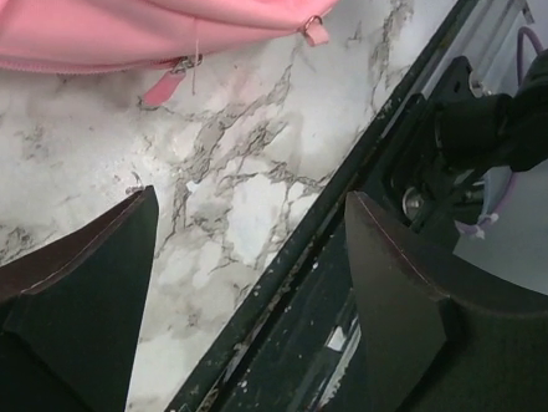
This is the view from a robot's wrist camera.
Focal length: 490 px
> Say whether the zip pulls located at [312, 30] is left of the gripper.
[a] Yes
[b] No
b
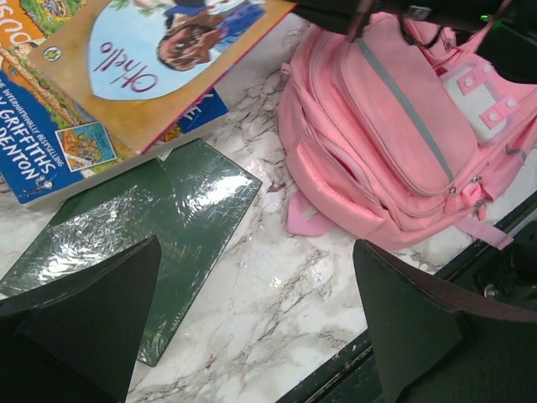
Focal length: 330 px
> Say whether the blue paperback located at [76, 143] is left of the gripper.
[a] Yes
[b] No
a
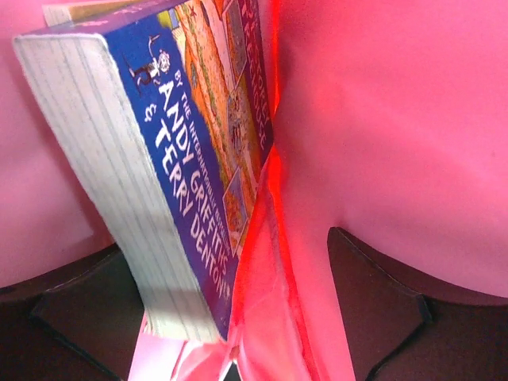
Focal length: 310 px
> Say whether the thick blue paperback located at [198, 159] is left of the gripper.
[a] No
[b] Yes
b
